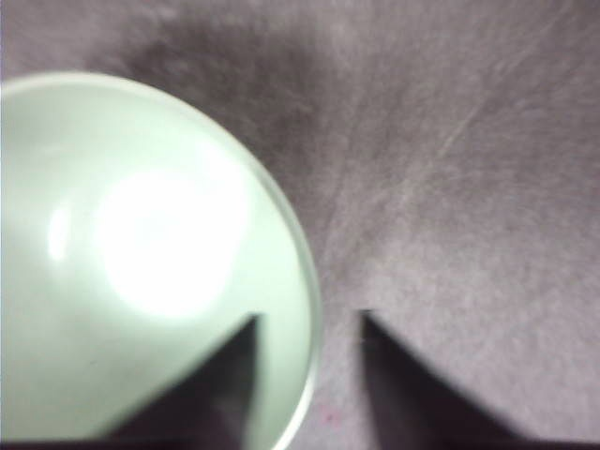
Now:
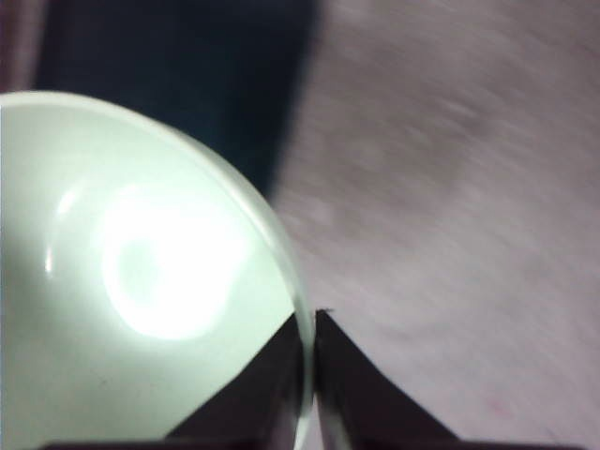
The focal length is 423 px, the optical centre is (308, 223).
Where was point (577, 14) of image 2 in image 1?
out of view
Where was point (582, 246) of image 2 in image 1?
[368, 158]
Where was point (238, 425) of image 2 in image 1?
on the gripper
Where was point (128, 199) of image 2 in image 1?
out of view
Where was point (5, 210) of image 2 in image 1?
out of view
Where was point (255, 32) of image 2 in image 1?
out of view
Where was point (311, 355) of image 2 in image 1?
on the gripper
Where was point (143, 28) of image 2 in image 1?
out of view
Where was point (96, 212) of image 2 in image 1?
out of view
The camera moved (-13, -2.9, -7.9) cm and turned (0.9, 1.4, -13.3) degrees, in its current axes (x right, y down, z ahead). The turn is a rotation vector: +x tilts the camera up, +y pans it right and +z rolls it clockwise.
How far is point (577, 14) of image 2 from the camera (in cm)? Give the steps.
Match in image 1: out of view, so can't triangulate
Depth by eye: about 22.1 cm
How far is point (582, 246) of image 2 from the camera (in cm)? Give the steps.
Match in image 1: (368, 158)
Lens distortion: small
With the camera's turn undone = (368, 158) rotated by (-0.9, -1.4, 13.3) degrees = (370, 179)
Parallax in x = 370 - 582 = -212 px
Pixels from centre = 370 - 308 = 62 px
Depth = (focal length * move right - pixels from centre * move ahead) / parallax = (423 * (-13) - 62 * (-7.9)) / (-212) = (-5499 - (-489.8)) / (-212) = -5009.2 / (-212) = 23.6 cm
